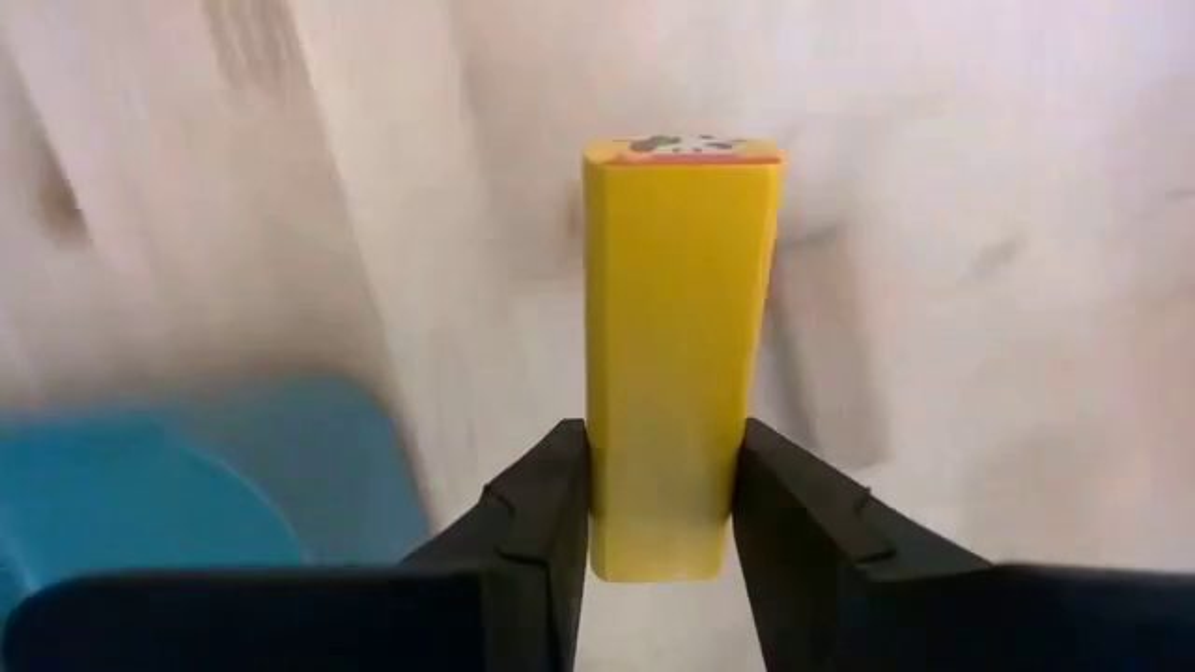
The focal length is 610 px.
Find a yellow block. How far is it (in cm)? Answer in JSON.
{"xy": [682, 193], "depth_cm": 7.2}
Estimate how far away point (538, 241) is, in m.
0.193
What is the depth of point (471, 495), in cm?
22.3
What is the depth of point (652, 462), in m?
0.089
